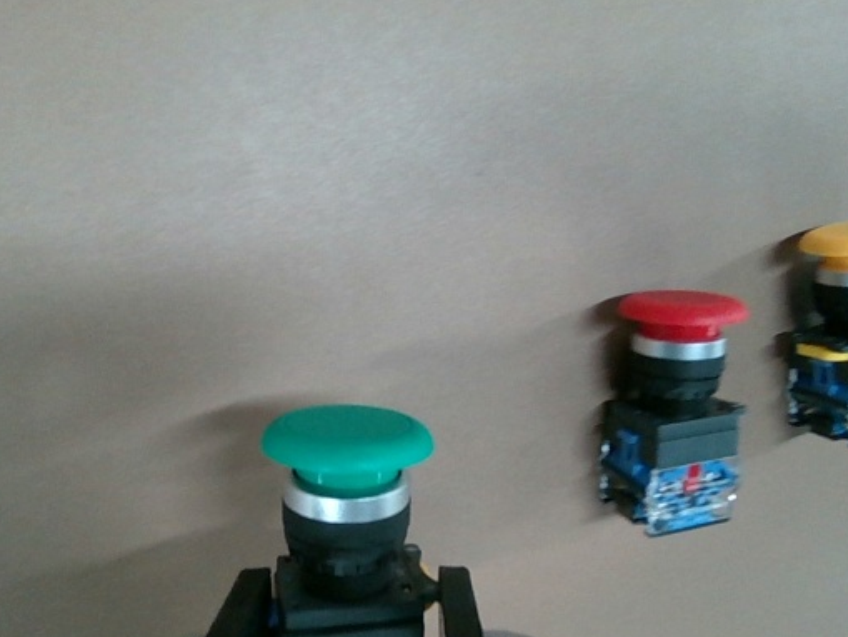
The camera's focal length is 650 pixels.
From the camera's viewpoint, the farther of the green-capped button located at (349,451) and the red button located at (685,317) is the red button.
The green-capped button located at (349,451) has a width of 4 cm.
